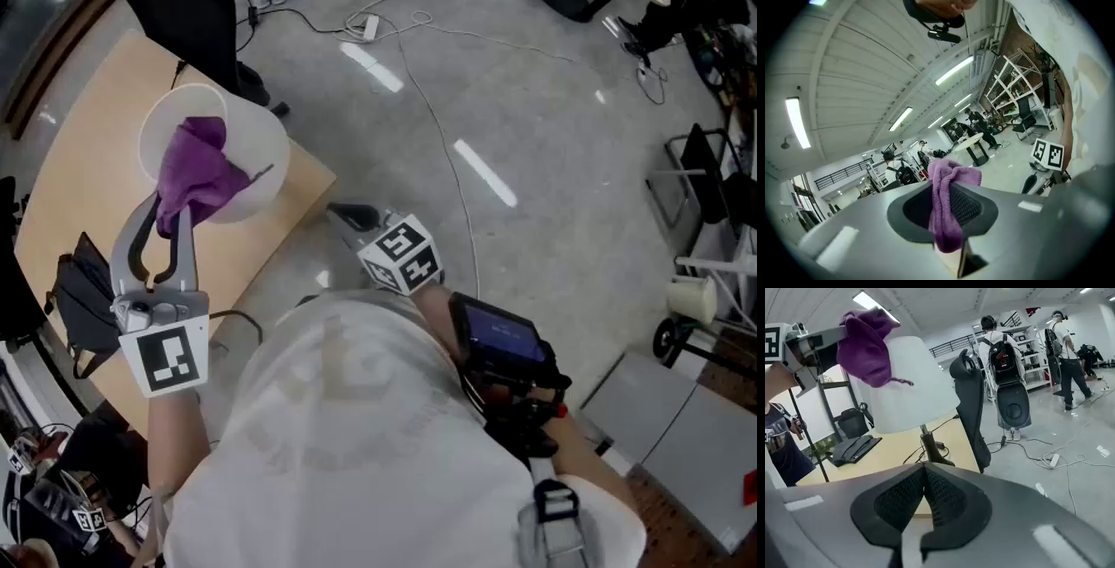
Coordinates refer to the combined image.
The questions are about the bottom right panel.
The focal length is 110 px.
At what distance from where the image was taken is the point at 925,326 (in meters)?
2.711

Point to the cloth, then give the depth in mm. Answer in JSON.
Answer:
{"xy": [865, 347], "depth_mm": 159}

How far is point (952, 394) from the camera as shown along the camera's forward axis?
22.3 centimetres

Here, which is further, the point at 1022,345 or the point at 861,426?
the point at 1022,345

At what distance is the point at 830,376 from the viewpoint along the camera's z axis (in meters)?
1.950

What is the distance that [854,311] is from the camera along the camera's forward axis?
0.114m

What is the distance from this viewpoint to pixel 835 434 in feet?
6.656

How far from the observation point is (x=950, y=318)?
2.605m

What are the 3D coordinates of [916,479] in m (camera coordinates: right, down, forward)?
(-0.020, 0.046, 0.100)

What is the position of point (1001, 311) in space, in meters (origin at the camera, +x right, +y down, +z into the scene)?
(2.262, -3.710, 2.507)

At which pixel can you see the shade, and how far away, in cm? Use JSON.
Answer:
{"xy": [911, 389], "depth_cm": 17.9}

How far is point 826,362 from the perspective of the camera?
0.496 ft

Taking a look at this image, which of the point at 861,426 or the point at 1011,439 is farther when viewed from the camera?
the point at 861,426

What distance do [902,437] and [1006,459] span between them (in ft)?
3.885

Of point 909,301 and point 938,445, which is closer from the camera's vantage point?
point 938,445

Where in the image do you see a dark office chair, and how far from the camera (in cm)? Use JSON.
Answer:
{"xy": [972, 404], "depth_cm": 63.6}

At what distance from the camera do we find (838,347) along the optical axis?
14.3cm

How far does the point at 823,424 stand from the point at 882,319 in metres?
2.878

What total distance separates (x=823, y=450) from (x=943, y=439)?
273.1 cm

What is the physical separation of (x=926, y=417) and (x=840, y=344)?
227 mm
